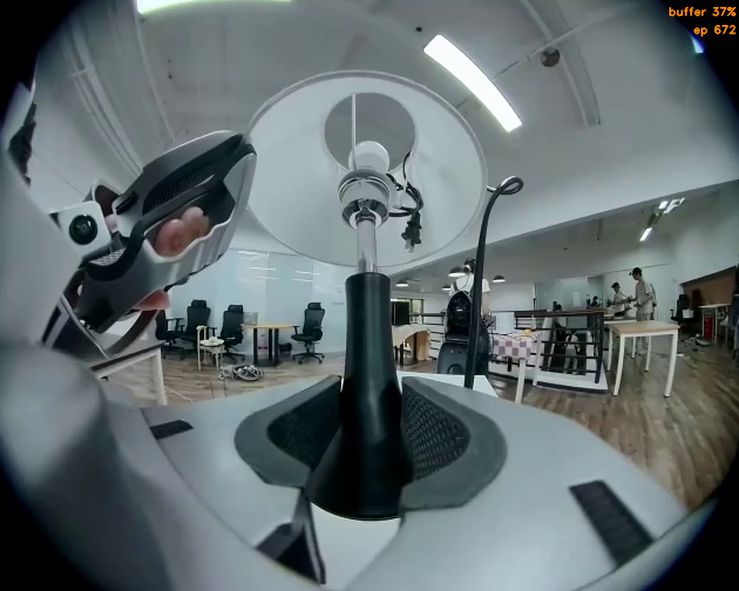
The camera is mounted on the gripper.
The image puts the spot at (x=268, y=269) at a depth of 12.9 feet.
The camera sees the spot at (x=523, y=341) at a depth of 4.3 feet.
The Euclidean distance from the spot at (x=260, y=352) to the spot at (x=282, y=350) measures 1.5 feet.
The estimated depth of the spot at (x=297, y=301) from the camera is 13.6 feet.
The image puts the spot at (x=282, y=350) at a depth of 11.7 feet.
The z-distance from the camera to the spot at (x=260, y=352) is 11.0 feet.
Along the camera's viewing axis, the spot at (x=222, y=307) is 11.0 feet out.
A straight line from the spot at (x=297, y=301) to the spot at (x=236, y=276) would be 5.2 feet long.
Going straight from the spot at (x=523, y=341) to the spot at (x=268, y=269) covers 15.7 feet.
